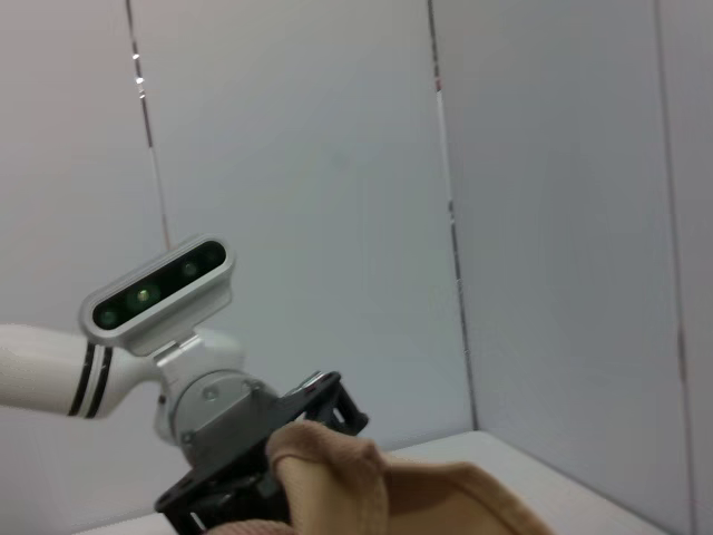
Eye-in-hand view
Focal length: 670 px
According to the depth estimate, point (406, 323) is 958 mm from the camera.
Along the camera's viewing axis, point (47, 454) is 805 mm out.
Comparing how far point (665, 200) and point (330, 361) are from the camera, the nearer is point (665, 200).
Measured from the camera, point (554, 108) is 727 mm away.
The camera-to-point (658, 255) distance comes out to 631 mm.
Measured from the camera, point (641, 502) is 712 mm away.
